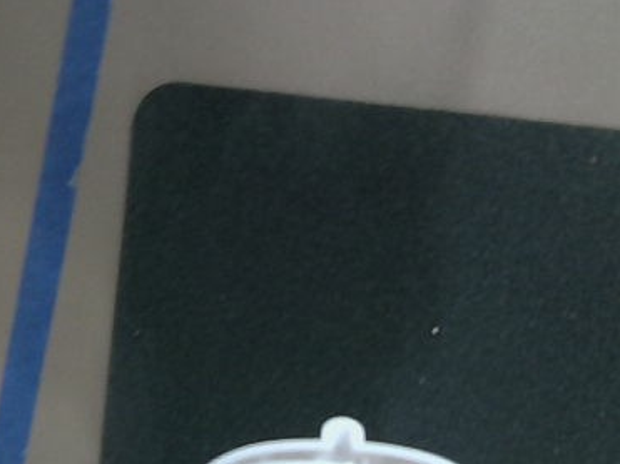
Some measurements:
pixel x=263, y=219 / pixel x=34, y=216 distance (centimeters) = 5.9
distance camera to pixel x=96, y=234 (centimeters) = 19.7
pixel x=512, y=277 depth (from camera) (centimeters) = 20.3
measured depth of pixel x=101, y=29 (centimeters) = 19.2
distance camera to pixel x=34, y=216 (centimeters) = 19.6
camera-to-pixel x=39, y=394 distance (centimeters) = 20.0
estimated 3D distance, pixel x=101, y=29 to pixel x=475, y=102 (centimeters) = 9.6
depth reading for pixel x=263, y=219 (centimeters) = 19.9
